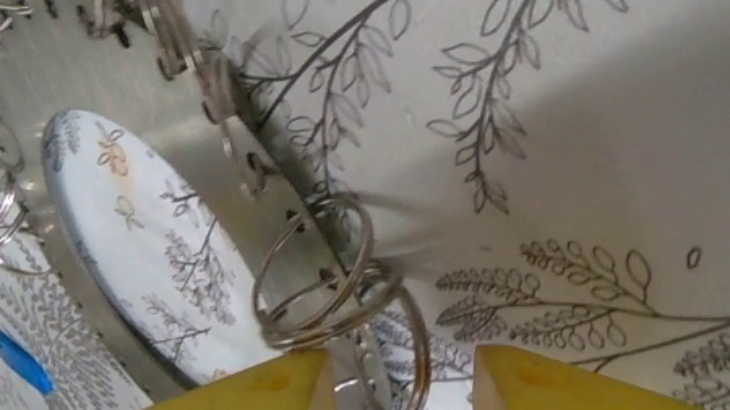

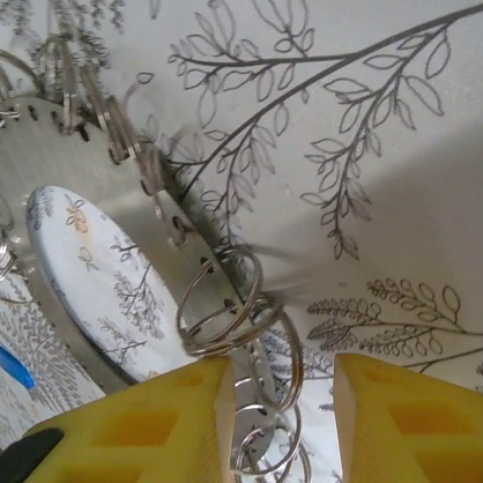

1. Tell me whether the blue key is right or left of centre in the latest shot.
left
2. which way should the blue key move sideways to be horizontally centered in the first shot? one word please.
right
